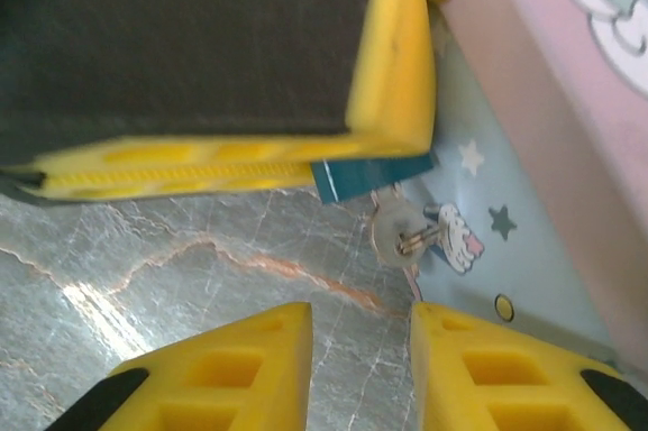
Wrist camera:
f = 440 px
Q: Would a person carrying the tin near (582, 150) over to the padlock near (393, 231) have to move it toward the right or the left side of the photo?
A: left
Q: Which is it in the photo: is the tin near (582, 150) up or down from the padlock near (393, 231)?
A: up
Q: does moving the padlock near (393, 231) to the tin near (582, 150) mean bringing it closer to the camera or farther from the camera?
A: closer
